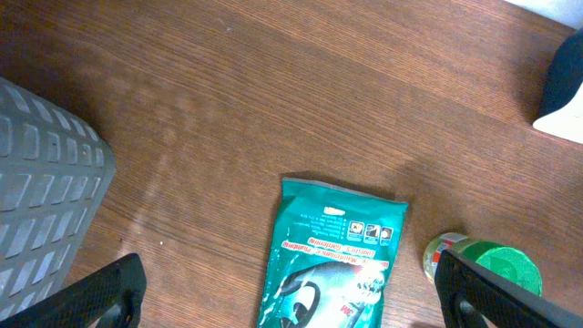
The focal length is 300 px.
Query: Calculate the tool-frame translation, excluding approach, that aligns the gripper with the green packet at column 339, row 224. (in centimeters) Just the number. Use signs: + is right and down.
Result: +5.0, +12.2
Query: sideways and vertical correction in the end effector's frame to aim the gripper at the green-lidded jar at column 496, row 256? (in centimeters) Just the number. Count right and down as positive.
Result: +17.9, +11.3
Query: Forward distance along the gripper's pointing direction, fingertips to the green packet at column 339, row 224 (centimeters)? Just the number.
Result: 18.2
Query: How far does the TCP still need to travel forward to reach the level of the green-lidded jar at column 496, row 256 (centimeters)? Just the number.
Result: 12.4
